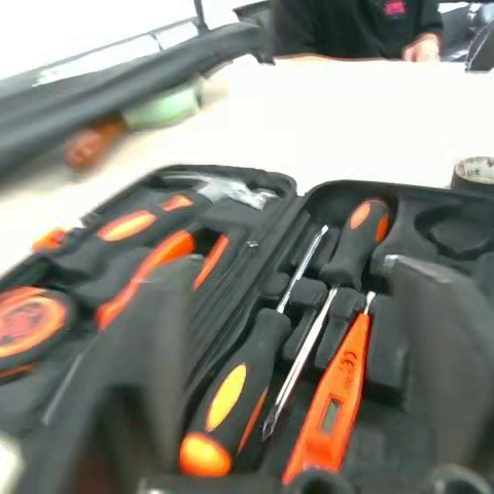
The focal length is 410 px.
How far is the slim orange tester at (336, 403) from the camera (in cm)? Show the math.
Real span ~ 1.8 cm
Edges: (315, 395), (357, 411)
Span in the image = sqrt((357 - 315)**2 + (411 - 395)**2) = 45 px
Depth = focal length * real span / span in the image = 410 * 1.8 / 45 = 16.4 cm
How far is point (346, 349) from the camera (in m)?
0.187
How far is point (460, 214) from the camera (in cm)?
27.1
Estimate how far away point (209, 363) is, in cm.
18.7
